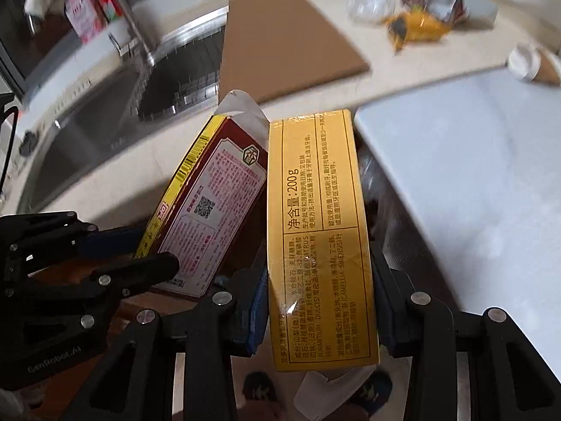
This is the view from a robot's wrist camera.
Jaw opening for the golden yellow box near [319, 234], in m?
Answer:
My estimate is 0.037m.
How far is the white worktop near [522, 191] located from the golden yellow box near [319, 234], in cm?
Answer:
Roughly 16.8cm.
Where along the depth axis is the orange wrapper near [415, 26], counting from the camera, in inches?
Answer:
I'd say 10.2in.
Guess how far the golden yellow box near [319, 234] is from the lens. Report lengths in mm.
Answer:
97mm, roughly.
